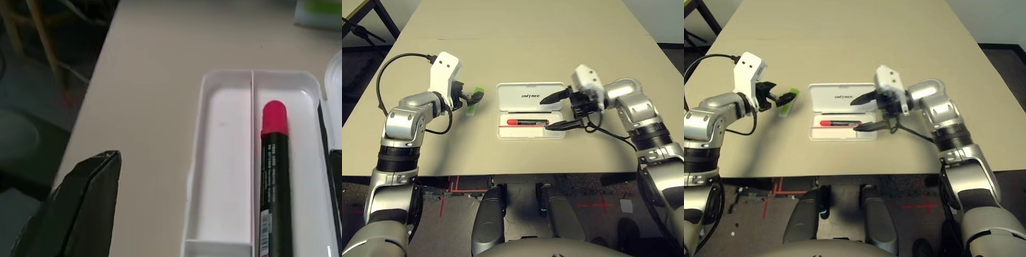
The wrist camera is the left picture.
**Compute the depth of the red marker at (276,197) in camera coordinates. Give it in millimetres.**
Approximately 200 mm

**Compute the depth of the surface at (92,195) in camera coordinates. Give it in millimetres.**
Approximately 94 mm

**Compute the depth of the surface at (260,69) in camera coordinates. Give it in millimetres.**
Approximately 287 mm

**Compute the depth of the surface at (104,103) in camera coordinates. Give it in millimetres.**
Approximately 281 mm

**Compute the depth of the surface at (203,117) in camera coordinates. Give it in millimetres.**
Approximately 259 mm

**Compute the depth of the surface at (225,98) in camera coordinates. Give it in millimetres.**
Approximately 268 mm

